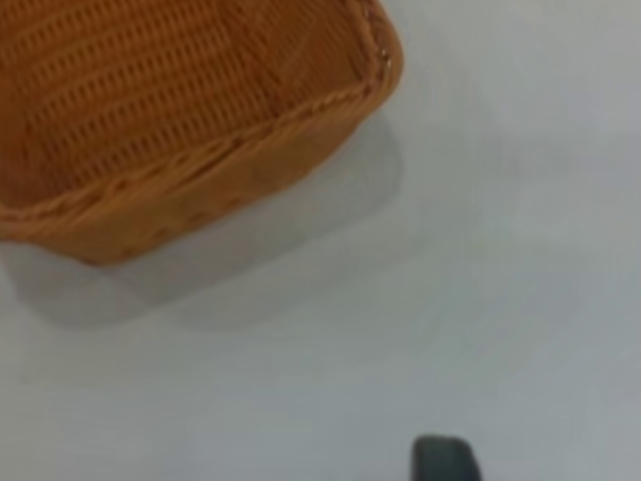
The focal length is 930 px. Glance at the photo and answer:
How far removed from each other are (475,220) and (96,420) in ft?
0.69

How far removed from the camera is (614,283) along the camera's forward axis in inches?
18.18

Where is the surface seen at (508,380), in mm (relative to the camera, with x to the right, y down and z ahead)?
(88, 66, 438)

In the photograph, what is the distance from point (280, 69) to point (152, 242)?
0.370 feet

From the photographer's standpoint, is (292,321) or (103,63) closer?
(292,321)

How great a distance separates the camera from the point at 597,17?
53.5cm

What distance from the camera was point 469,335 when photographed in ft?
1.47

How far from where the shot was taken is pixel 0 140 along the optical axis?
0.45 m

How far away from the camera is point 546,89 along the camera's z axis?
513mm

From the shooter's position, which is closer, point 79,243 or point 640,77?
point 79,243

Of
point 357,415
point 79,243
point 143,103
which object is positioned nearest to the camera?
point 79,243

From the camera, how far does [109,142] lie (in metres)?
0.48

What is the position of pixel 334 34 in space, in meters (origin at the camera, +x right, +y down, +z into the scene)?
(0.006, -0.095, 0.434)

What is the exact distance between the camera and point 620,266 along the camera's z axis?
0.47m

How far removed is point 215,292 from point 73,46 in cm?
16.1

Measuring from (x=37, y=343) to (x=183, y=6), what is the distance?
20.2 cm

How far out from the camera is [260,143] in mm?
380

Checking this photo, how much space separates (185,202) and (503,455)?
18.2 centimetres

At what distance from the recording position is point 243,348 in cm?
44.3

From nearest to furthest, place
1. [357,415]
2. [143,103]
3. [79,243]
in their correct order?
1. [79,243]
2. [357,415]
3. [143,103]

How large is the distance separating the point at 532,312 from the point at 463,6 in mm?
188

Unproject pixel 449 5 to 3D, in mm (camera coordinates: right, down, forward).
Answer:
(73, -133, 538)

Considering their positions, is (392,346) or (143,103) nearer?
(392,346)
